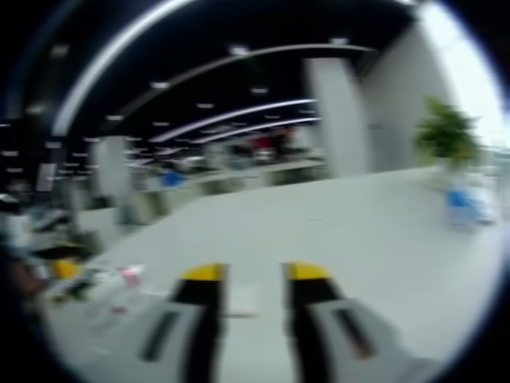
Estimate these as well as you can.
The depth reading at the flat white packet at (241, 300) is 22 centimeters.
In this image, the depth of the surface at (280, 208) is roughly 66 centimeters.
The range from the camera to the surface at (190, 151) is 480 centimeters.
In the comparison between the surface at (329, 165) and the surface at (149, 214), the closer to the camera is the surface at (329, 165).
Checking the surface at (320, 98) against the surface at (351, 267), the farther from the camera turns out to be the surface at (320, 98).
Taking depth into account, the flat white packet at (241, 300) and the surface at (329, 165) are 238 centimeters apart.
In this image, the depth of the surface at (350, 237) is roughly 33 centimeters.
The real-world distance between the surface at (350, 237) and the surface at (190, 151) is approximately 517 centimeters.
